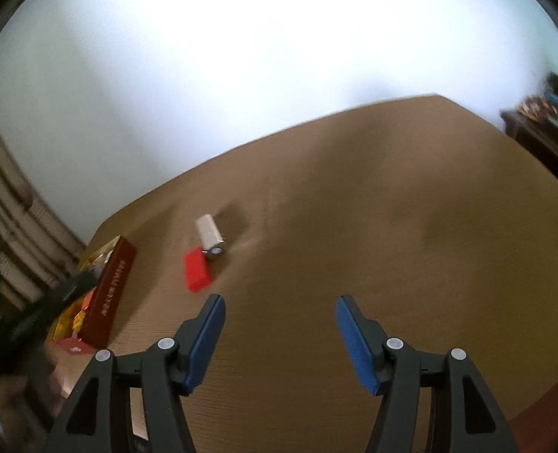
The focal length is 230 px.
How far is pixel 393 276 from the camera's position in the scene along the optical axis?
18.0cm

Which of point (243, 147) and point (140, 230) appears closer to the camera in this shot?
point (140, 230)

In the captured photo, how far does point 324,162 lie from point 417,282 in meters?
0.241

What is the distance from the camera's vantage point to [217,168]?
514 mm

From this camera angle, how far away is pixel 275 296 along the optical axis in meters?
0.215

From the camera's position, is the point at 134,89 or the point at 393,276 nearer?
the point at 393,276

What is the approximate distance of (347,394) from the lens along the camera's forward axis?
0.127 meters

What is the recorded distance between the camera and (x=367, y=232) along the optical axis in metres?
0.224

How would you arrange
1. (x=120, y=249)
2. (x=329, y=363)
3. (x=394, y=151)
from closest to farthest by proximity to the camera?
(x=329, y=363), (x=394, y=151), (x=120, y=249)

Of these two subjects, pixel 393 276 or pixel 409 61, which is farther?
pixel 409 61

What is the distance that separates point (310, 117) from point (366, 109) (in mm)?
136

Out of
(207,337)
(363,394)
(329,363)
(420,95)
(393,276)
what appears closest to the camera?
(207,337)

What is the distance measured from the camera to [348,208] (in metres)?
0.260

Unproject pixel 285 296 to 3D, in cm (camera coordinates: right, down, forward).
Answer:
(0.6, 6.6, 21.1)

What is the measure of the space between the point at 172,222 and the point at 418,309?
425 mm

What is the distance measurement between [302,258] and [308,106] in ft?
1.321

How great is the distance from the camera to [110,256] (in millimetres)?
332

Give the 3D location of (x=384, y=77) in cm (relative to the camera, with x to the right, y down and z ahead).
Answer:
(24.3, -35.1, 41.2)

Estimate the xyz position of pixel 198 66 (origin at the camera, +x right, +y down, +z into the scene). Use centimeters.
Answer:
(-18.2, -36.7, 41.0)

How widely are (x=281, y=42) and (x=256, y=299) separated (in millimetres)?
494

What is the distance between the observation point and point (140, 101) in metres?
0.452

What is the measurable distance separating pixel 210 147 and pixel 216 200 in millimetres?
235

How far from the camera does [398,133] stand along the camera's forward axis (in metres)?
0.334
